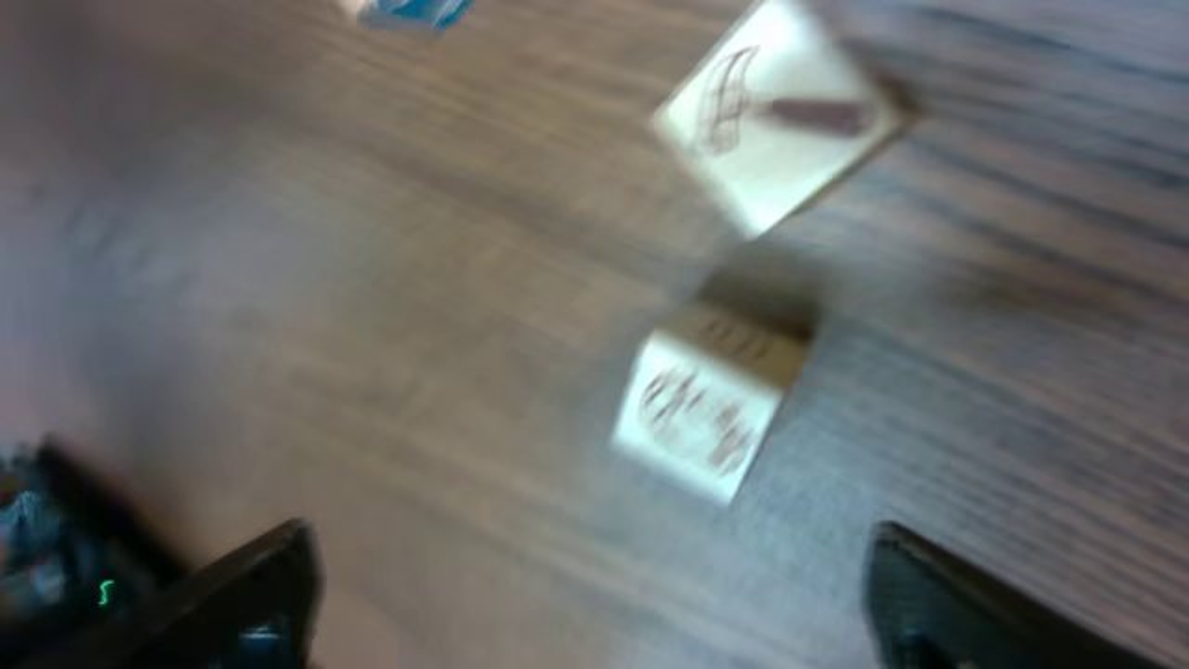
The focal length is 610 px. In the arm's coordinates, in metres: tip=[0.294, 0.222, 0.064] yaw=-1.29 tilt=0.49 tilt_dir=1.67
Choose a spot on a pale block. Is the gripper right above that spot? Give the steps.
Pale block: pixel (777, 114)
Spot straight below the gripper: (679, 437)
Gap right in the image ≈ 0.015 m
Gap up in the image ≈ 0.065 m
Image right, in the arm's axes = (cos(yaw), sin(yaw)) = (cos(-1.29), sin(-1.29)) = (0.277, -0.961)
Image up, in the arm's axes = (-sin(yaw), cos(yaw)) = (0.961, 0.277)
Move = gap right * image right + gap up * image up = 0.015 * (0.277, -0.961) + 0.065 * (0.961, 0.277) = (0.067, 0.004) m
Target = tip + move = (0.294, 0.222) + (0.067, 0.004) = (0.361, 0.226) m
Distance to move = sqrt(0.067^2 + 0.004^2) = 0.067 m
Lined up (within 0.02 m)? 0.067 >= 0.02, so no
